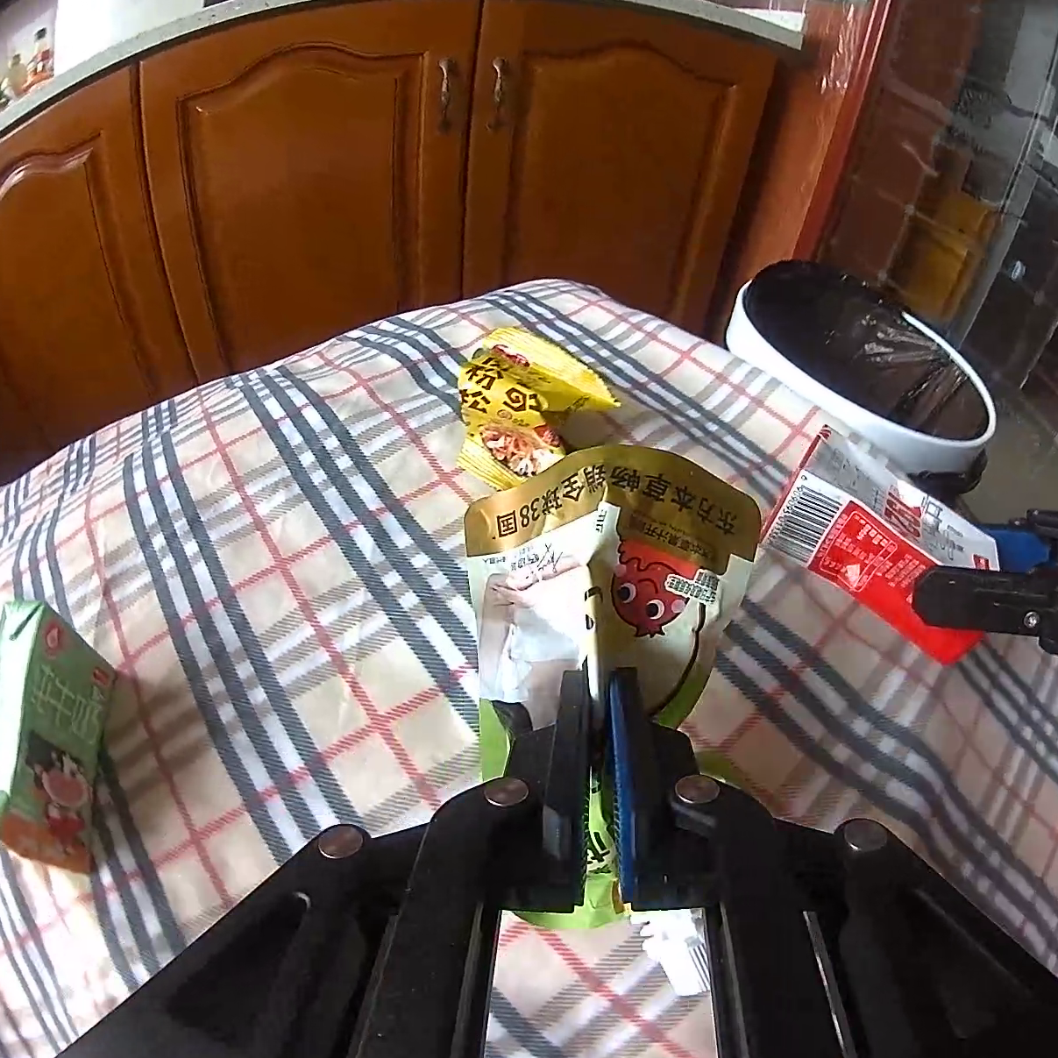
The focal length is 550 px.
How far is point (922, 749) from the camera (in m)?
0.166
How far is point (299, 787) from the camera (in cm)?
13.7
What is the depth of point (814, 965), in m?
0.042
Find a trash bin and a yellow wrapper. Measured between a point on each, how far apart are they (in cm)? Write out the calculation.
Trash bin: pixel (812, 325), depth ≈ 39.8 cm
Yellow wrapper: pixel (520, 384), depth ≈ 20.1 cm
Offset in the image plane ≈ 23.8 cm
Depth offset = 39.8 − 20.1 = 19.7 cm
Straight-line distance = √(offset in the image plane² + depth offset²) = √(23.8² + 19.7²) = 30.9 cm
